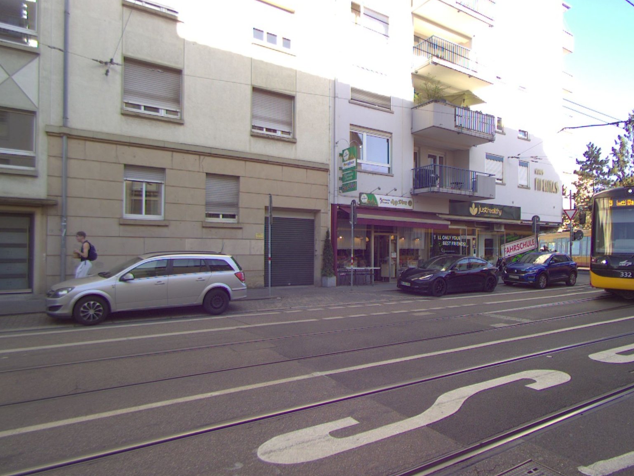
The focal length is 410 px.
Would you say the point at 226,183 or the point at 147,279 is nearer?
the point at 147,279

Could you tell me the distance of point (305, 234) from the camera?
16.6 meters

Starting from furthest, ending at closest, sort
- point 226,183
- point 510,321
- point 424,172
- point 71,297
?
1. point 424,172
2. point 226,183
3. point 71,297
4. point 510,321

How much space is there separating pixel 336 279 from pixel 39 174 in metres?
10.7

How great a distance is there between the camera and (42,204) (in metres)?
12.1

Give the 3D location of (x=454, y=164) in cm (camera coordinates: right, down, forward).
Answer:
(748, -385, 2163)

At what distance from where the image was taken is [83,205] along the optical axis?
41.1 feet

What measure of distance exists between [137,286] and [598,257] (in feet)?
42.2

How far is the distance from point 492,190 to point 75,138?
57.0ft

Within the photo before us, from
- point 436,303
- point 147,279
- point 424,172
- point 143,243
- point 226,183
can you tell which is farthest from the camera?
point 424,172

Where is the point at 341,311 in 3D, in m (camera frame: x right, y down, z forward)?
(0.62, 1.72, 9.94)

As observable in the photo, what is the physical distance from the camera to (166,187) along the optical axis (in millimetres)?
13673

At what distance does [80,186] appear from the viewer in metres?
12.5

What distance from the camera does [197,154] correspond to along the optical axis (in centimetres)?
1410

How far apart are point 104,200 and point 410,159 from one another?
14444 mm

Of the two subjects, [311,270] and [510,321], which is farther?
[311,270]

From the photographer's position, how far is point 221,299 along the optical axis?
34.6ft

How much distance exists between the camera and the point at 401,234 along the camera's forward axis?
19307 millimetres

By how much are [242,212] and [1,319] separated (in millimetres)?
7419

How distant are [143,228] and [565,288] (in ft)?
50.4

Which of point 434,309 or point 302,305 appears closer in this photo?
point 434,309

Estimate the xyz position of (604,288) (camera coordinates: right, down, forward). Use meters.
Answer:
(10.81, 1.82, 14.53)

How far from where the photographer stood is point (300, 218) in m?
16.5
